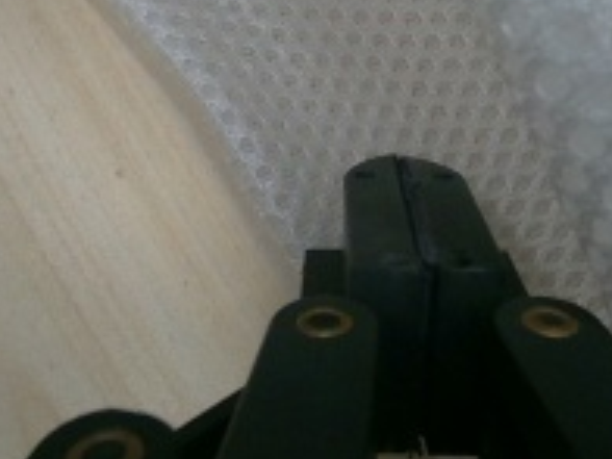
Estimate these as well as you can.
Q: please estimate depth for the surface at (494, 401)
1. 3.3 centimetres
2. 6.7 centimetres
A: 2
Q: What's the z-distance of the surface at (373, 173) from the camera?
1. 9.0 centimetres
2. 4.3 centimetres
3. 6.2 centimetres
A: 1
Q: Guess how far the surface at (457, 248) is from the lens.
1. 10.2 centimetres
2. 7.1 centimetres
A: 2
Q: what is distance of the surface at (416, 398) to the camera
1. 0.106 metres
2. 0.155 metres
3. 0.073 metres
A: 3
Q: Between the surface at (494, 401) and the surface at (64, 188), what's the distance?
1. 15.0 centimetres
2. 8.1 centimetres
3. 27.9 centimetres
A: 2
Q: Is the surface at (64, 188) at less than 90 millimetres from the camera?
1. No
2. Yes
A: 1
